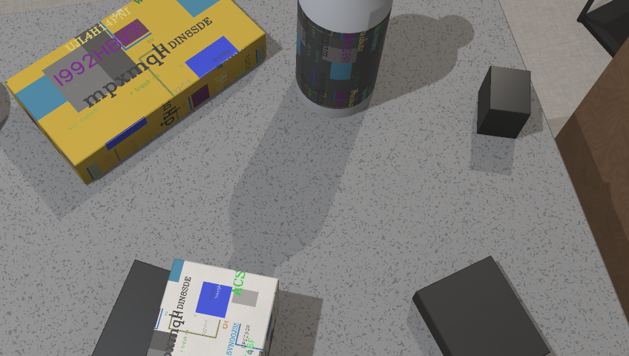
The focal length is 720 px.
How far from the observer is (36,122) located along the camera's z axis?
563 millimetres

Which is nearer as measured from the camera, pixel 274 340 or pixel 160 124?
pixel 274 340

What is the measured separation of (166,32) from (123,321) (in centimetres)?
23.8

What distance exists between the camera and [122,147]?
1.855 feet

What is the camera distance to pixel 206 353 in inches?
17.49

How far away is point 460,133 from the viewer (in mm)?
600

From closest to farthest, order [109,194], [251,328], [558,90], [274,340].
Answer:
[251,328] < [274,340] < [109,194] < [558,90]

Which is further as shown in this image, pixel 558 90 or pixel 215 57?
pixel 558 90

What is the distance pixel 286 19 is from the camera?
64.2 cm

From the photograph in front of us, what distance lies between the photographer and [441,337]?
19.99 inches

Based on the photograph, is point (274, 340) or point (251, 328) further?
point (274, 340)

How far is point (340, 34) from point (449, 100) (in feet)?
0.510

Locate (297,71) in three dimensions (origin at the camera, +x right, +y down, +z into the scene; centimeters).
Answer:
(-1.3, -8.6, 58.1)

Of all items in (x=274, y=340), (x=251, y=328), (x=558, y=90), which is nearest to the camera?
(x=251, y=328)

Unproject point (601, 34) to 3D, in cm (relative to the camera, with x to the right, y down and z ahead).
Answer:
(66.8, -33.5, 168.1)

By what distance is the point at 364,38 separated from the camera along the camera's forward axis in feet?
1.656

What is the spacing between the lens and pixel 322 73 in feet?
1.789

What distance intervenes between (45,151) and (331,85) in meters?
0.236

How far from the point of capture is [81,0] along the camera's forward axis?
5.524 ft

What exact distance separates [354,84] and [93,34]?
217 millimetres

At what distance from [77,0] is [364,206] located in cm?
133.6

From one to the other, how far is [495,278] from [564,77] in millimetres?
1240

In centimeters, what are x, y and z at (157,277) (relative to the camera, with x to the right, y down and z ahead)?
(-11.0, 6.9, 50.4)
